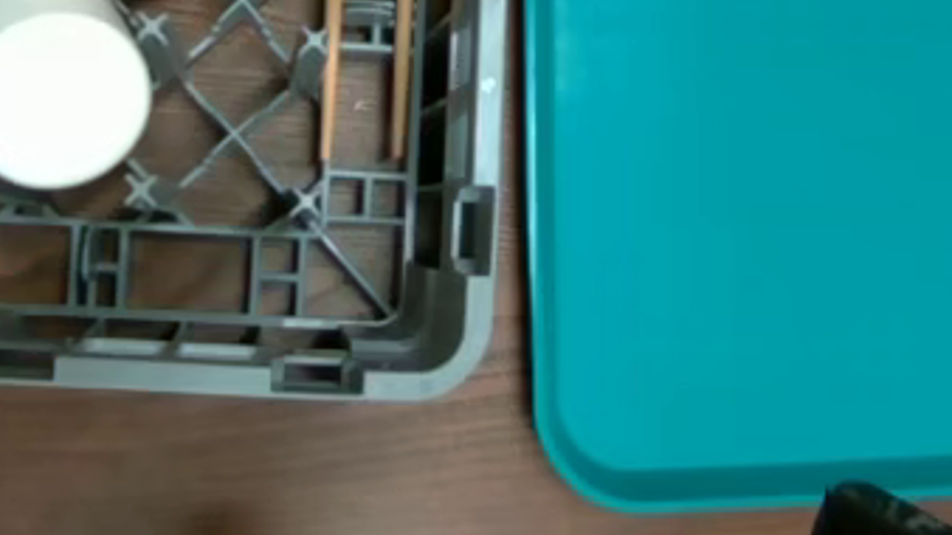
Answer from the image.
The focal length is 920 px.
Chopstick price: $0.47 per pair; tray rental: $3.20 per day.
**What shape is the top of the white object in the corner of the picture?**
It looks round, like a circle.

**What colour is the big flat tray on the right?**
The tray is teal.

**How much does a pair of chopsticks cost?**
$0.47 per pair

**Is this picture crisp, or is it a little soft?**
A little soft and blurry.

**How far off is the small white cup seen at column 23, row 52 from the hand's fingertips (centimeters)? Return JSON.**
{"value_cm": 20.5}

